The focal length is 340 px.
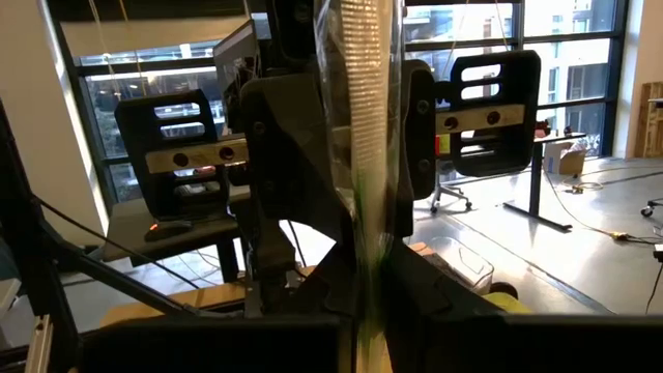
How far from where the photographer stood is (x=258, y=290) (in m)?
0.708

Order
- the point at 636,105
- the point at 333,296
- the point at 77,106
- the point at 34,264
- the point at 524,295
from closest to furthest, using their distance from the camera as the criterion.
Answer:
1. the point at 333,296
2. the point at 34,264
3. the point at 524,295
4. the point at 77,106
5. the point at 636,105

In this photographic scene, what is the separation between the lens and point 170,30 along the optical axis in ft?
10.048

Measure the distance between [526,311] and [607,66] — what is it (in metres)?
5.529

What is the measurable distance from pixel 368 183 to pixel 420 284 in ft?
0.087

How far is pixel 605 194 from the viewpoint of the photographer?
134.46 inches

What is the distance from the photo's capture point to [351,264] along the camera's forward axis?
0.080 meters

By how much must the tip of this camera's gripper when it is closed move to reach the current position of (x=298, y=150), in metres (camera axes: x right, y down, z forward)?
(-0.025, -0.032, 0.016)

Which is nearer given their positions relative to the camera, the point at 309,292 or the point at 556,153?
the point at 309,292

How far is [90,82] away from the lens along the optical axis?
300.9 centimetres

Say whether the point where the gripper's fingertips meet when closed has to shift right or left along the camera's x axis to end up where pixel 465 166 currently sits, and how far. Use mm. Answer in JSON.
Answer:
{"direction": "right", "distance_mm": 56}

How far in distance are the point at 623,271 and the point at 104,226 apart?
13.574 ft

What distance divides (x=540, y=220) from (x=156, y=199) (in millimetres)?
3478

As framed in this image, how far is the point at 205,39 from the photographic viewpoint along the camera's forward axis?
3.168 m

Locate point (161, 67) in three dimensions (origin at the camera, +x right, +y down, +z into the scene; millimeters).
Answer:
(-1669, -1113, 3134)

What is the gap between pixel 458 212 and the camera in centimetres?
340.3

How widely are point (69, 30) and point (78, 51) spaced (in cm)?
16.6

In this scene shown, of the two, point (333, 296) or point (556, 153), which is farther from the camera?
point (556, 153)

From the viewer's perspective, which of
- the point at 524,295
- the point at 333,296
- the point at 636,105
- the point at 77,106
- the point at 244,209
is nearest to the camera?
the point at 333,296

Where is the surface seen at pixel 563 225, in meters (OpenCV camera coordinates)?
(1.897, 0.331, 2.817)

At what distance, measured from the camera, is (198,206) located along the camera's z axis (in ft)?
0.547

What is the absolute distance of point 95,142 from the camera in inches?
122.96

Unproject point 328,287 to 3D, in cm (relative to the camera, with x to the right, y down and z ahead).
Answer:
(-0.2, 2.0, 6.8)

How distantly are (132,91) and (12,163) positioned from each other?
3.125 m

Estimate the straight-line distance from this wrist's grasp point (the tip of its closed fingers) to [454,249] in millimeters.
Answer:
692

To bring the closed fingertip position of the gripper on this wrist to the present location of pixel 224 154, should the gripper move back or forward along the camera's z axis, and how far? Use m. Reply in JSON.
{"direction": "forward", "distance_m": 0.043}

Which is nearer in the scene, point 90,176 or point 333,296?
point 333,296
